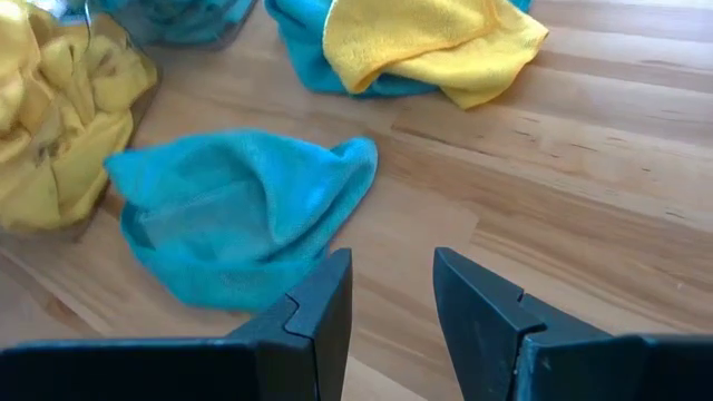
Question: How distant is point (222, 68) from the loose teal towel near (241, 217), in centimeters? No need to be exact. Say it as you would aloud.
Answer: Twenty-one centimetres.

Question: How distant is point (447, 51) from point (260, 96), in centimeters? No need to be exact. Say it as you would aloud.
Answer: Nineteen centimetres.

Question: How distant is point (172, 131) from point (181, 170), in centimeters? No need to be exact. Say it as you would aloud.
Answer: Ten centimetres.

